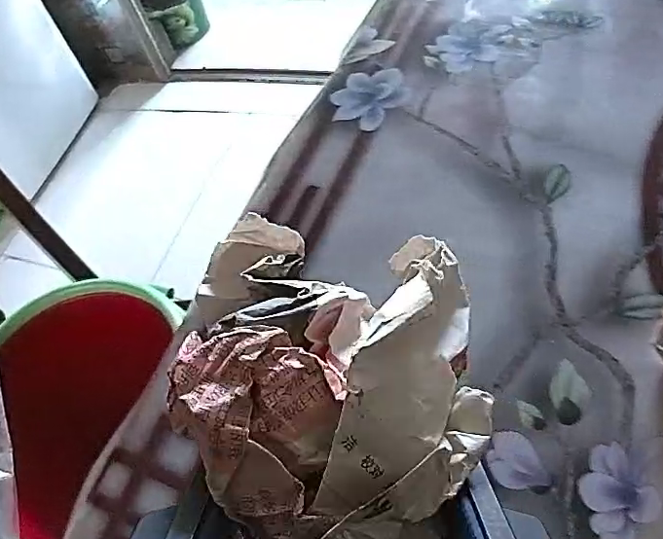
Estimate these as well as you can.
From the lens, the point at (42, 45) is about 1.55 meters away.
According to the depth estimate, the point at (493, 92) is 0.40 meters from the camera.
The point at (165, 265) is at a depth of 1.38 meters.
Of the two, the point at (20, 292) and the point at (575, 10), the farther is the point at (20, 292).
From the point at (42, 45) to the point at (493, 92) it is 1.61 meters.
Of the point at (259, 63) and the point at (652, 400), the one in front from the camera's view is the point at (652, 400).
